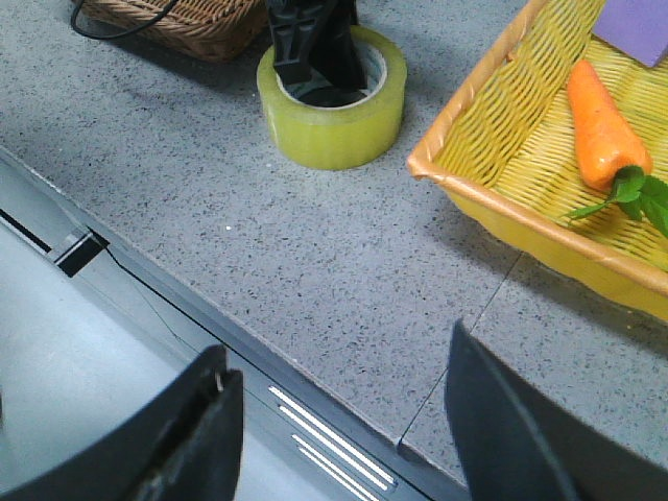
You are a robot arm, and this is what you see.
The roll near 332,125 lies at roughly 36 centimetres from the camera.
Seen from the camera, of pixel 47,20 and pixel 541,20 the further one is pixel 47,20.
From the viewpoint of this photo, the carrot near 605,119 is 34 centimetres away.
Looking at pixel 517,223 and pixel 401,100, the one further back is pixel 401,100.
